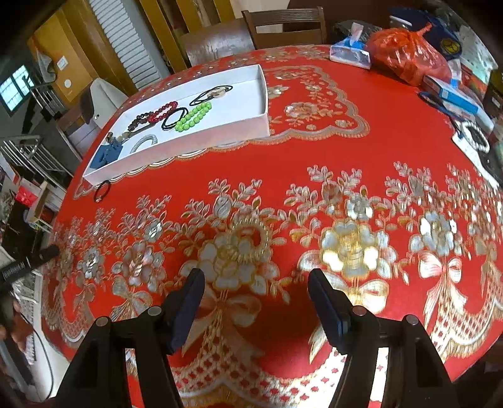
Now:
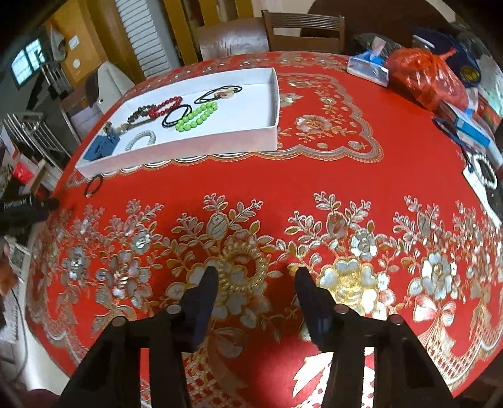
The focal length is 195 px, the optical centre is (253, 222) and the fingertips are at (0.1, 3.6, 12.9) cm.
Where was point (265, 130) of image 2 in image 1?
[257, 119]
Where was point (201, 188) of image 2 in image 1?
[204, 177]
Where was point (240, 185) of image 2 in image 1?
[240, 169]
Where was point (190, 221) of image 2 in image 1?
[197, 205]
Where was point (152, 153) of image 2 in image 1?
[155, 152]
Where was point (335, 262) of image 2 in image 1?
[333, 224]
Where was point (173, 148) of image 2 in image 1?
[175, 145]
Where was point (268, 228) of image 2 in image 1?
[268, 201]
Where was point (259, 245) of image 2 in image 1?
[262, 217]
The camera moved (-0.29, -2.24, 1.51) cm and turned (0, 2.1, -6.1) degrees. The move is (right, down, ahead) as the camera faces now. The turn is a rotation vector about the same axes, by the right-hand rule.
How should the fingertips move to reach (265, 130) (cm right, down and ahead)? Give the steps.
Same point in image 1: (257, 119)
Lens distortion: too large to triangulate
Estimated depth ≈ 17.5 cm
Right of the camera ≈ 1.2 cm
Down from the camera ≈ -9.1 cm
Offset = (right, down, depth) - fingertips = (1.2, -9.1, 17.5) - (0.1, 3.6, 12.9) = (1.1, -12.7, 4.6) cm
Is that point where the fingertips would close? no
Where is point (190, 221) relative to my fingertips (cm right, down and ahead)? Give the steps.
Same point in image 1: (197, 205)
Lens distortion: small
Corrected for the turn = (197, 205) rotated by (0, -2.1, 6.1) degrees = (191, 199)
Parallax in y = 199 - 221 = -22 px
Pixels from centre = 199 - 222 = -23 px
Depth = (focal length * move down - pixels from centre * move ahead) / parallax = (195 * (-2.24) - (-23) * 1.51) / (-22) = (-436.8 - (-34.73)) / (-22) = -402.07 / (-22) = 18.3 cm
Right of the camera ≈ -6.2 cm
Down from the camera ≈ -0.2 cm
Offset = (right, down, depth) - fingertips = (-6.2, -0.2, 18.3) - (0.1, 3.6, 12.9) = (-6.3, -3.8, 5.4) cm
Is that point where the fingertips would close? no
